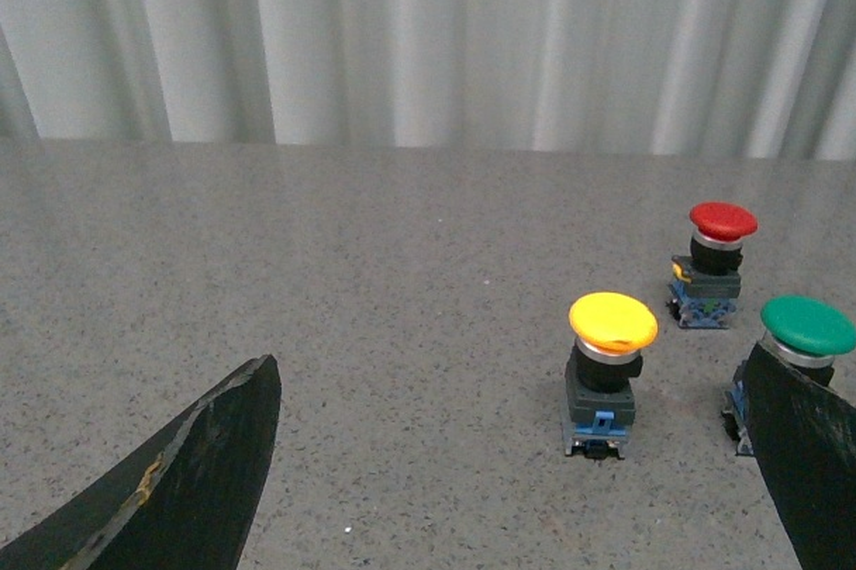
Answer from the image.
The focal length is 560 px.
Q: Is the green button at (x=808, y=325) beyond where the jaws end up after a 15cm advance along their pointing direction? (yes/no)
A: no
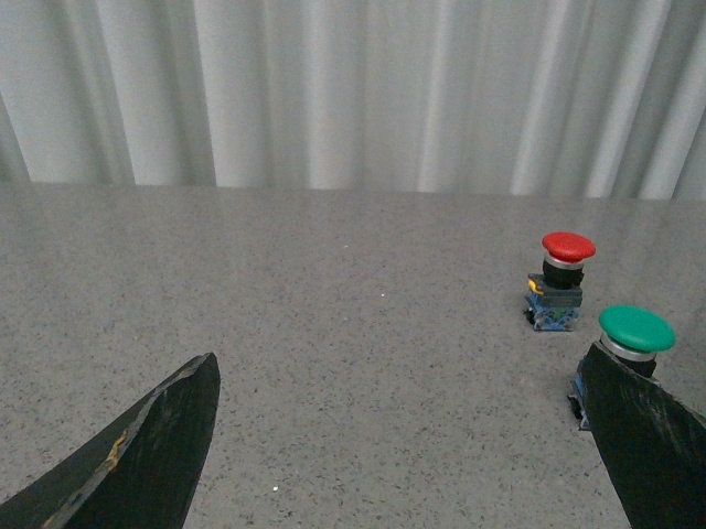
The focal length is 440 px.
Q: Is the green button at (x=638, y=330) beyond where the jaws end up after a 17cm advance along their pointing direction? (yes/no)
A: no
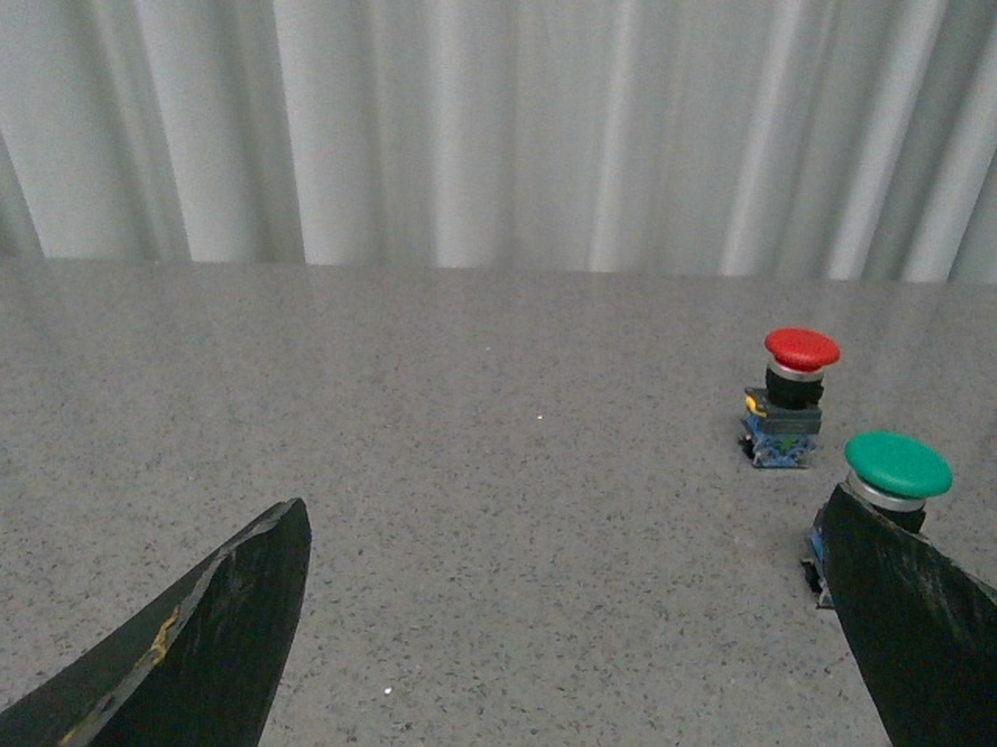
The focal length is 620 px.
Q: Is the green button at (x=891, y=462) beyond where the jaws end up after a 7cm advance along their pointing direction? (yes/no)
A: yes
